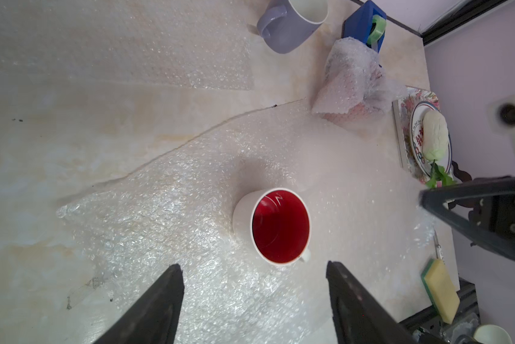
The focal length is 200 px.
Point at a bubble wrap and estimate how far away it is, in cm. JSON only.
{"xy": [154, 219], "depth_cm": 25.9}
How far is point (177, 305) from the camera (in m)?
0.090
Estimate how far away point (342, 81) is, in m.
0.334
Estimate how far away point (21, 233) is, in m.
0.207
